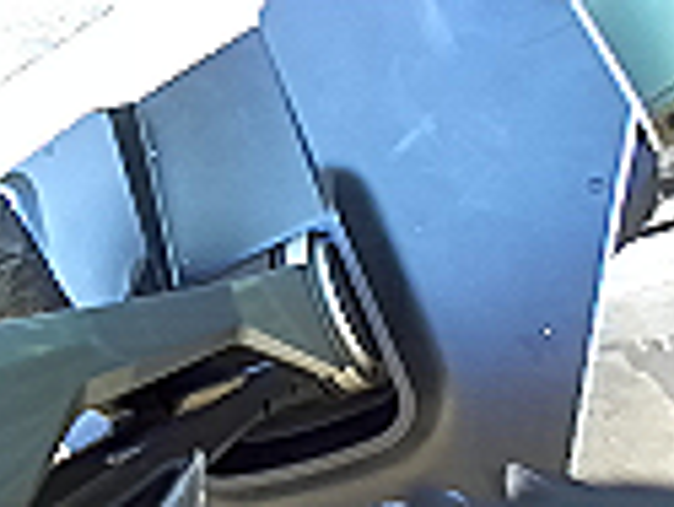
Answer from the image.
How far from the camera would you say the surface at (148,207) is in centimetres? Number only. 51.9
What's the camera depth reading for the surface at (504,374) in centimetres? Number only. 36.7
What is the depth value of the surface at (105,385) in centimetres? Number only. 14.9
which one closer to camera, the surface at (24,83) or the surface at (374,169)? surface at (374,169)
